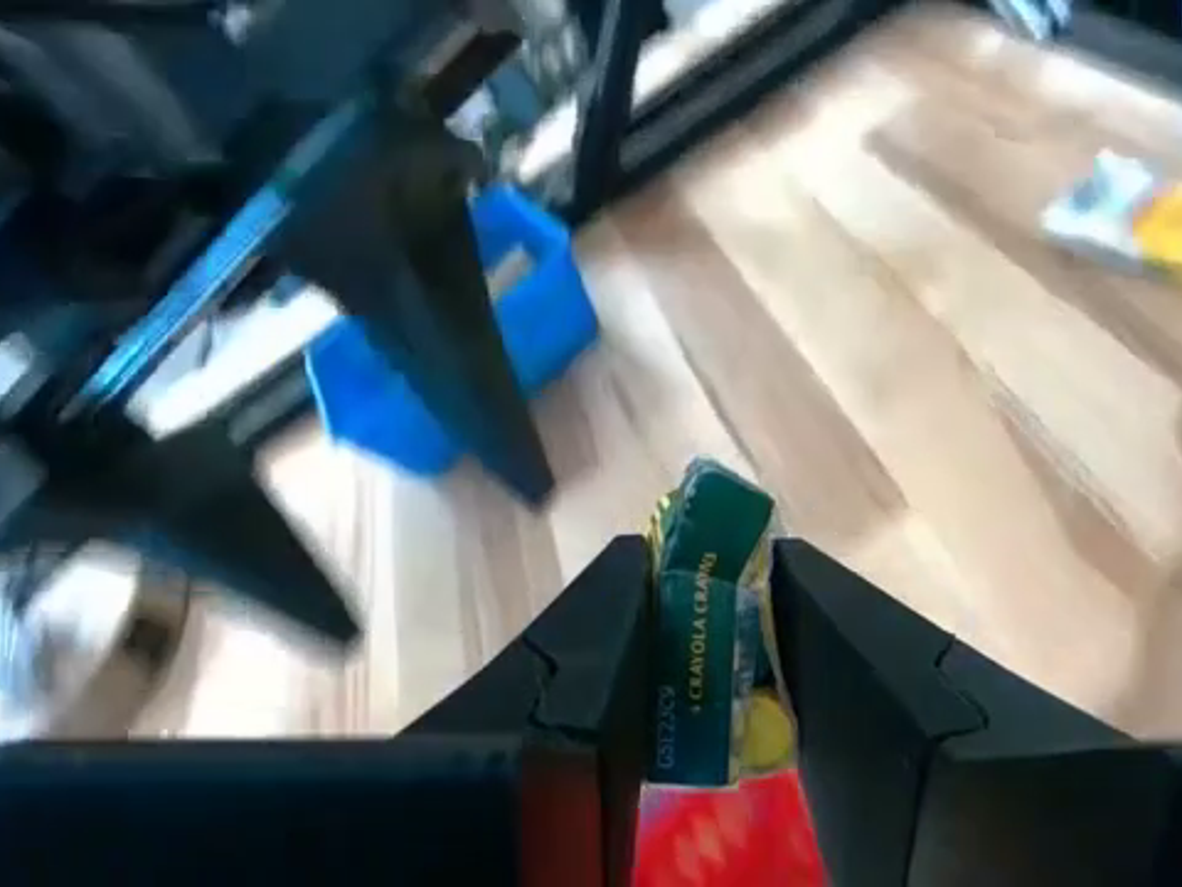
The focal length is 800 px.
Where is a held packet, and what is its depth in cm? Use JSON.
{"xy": [703, 629], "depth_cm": 9.1}
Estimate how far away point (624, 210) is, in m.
0.503
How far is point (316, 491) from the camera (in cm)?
48.8
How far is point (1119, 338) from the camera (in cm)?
27.0
